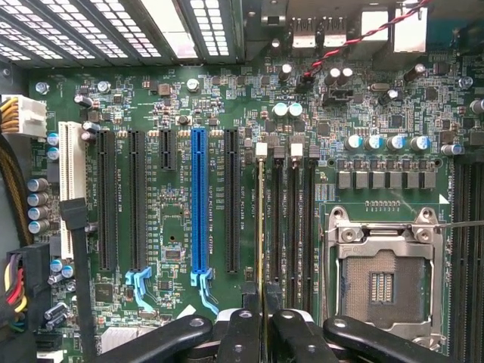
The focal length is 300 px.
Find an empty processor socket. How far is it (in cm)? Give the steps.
Location: (382, 283)
Edge pixels: (325, 271), (443, 274)
Apparent span = √((443 - 325)² + (274 - 271)²) = 118 px
True span ≈ 7.5 cm
Distance from the camera = focal length · true span / apparent span = 300 · 7.5 / 118 = 19.1 cm
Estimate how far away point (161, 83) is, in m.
0.19
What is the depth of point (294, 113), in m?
0.18
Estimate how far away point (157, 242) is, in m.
0.20
